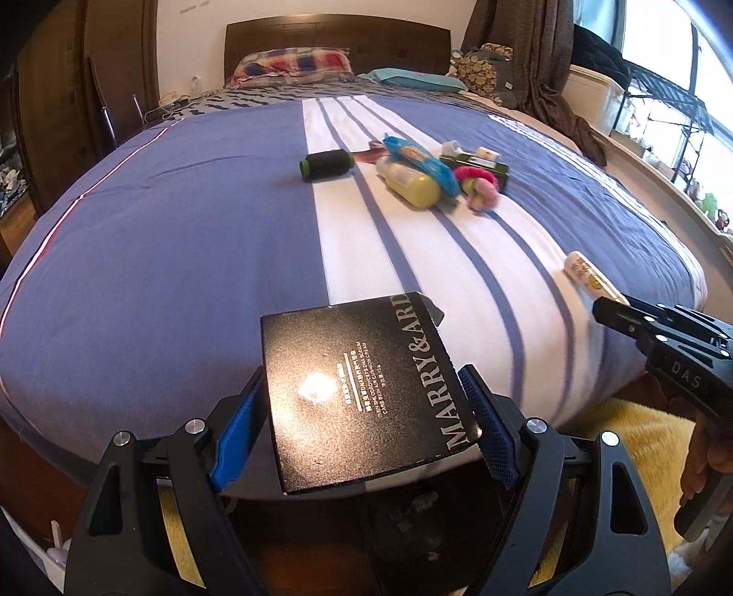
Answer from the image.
Let me check the distance from point column 219, row 183 to point column 280, row 75. Measure in m.
=> 1.32
How far off is point column 280, row 75 from whoever took this picture, in m?
=> 1.06
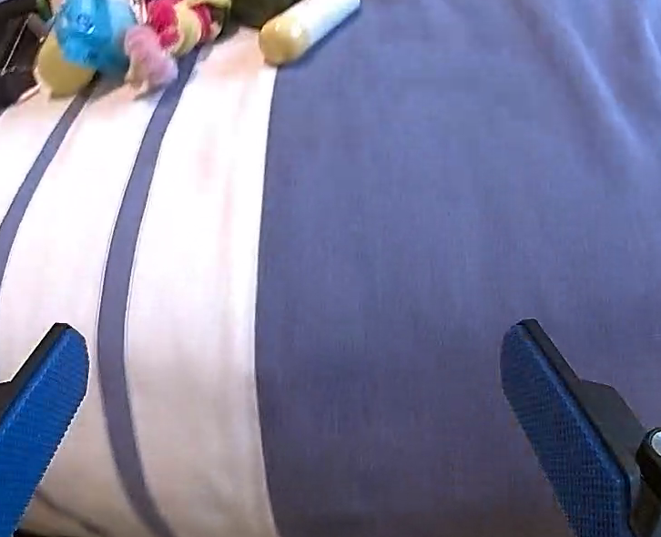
Let me check the distance from point column 29, row 328 to point column 383, row 148. Measure in m.
=> 0.14
How far off is point column 432, row 316 from whoever took this picture, in m?
=> 0.16
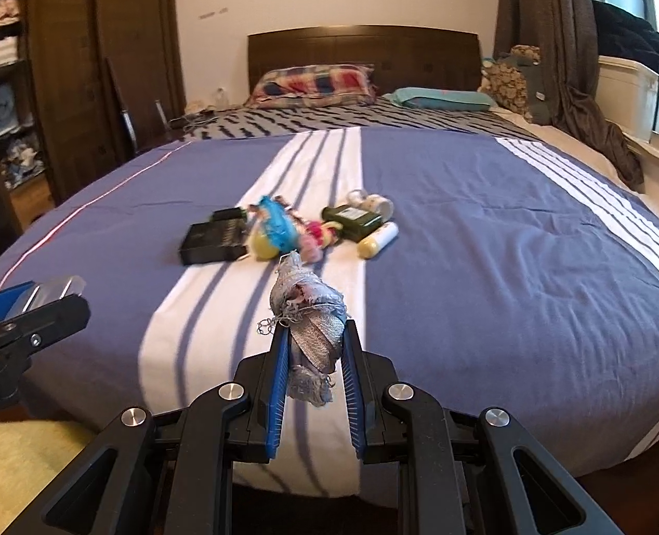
Let me check the distance from point column 507, row 185 to point column 446, row 23. Measure in m.
=> 1.69
How far off is point column 113, row 163 from whoever took this picture, in m?
=> 1.40
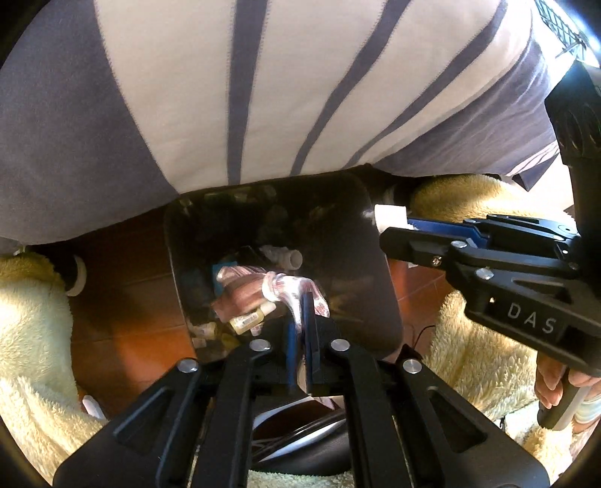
Let me check the distance from point column 307, row 85 to point column 389, row 252. Measure in m.
=> 0.10
How far off is point column 130, row 345 from whoever took this picture, in m?
=> 0.29
